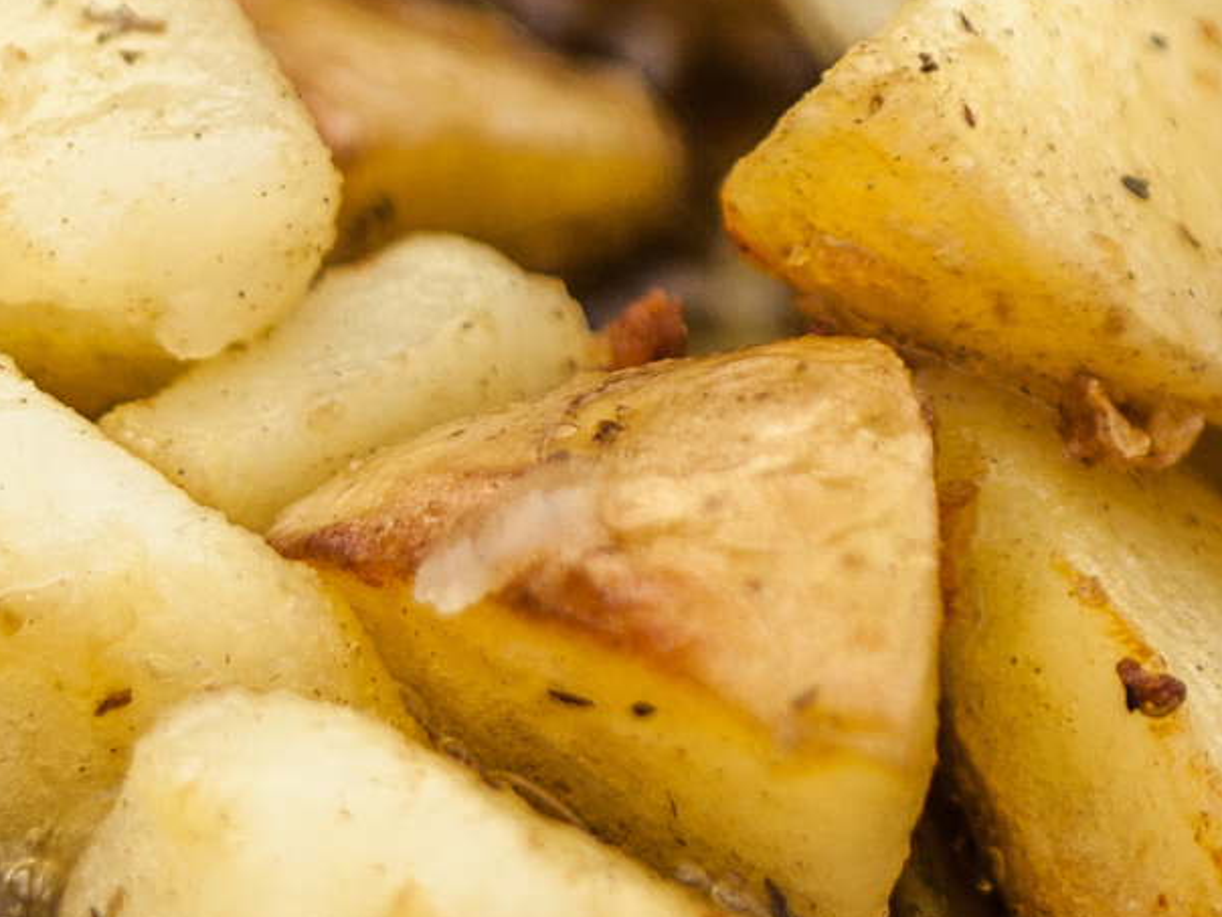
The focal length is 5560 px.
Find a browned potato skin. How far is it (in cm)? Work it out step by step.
Position in the image: (670, 608)
Edges: (363, 462), (929, 737)
Size in pixels = √((929 − 363)² + (737 − 462)²) = 629 px
Physical size ≈ 2.4 cm
Depth = focal length × physical size / size in pixels = 5560 × 2.4 / 629 = 21.2 cm
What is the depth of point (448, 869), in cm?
20.7
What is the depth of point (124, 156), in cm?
22.8
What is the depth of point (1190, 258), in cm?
22.7
